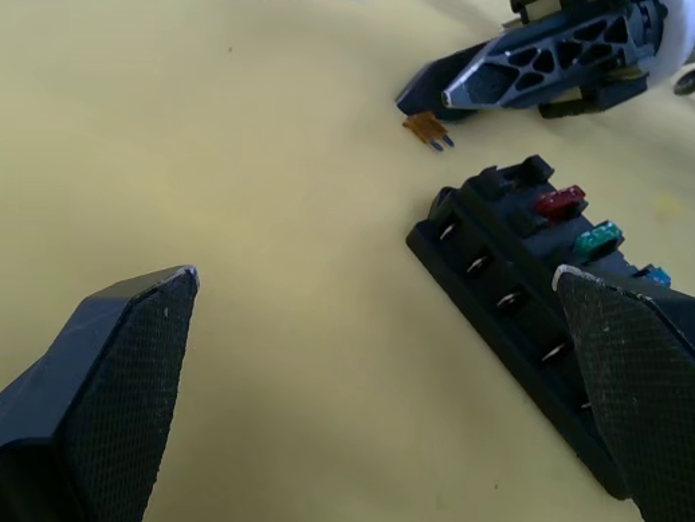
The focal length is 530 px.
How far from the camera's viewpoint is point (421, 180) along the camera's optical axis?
190mm

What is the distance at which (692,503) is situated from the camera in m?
0.068

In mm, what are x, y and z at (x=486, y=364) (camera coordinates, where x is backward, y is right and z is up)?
(-159, 41, -30)

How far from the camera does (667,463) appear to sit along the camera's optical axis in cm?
7.3

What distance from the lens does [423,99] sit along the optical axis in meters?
0.204

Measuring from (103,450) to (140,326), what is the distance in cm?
1.7

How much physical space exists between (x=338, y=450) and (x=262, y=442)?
0.020 metres

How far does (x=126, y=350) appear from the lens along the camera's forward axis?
70 mm

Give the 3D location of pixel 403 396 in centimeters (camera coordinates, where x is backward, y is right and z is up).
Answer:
(-13.9, 1.4, -3.5)

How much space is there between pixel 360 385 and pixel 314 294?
0.028 metres

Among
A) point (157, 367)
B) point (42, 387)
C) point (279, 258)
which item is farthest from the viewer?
point (279, 258)

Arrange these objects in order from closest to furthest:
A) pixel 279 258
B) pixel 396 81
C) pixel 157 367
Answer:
1. pixel 157 367
2. pixel 279 258
3. pixel 396 81

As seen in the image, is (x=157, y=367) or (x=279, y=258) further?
(x=279, y=258)

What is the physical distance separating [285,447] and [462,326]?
7.3 cm

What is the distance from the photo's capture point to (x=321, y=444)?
119mm

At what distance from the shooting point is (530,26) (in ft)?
0.616

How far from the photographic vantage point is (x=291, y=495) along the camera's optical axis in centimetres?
10.9

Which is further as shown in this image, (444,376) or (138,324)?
(444,376)

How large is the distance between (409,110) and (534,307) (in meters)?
0.095

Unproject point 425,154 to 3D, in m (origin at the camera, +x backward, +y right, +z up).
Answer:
(-0.196, 0.029, 0.039)

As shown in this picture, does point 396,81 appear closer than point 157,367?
No

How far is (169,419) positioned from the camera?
0.285ft

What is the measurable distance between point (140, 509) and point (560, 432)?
116 mm
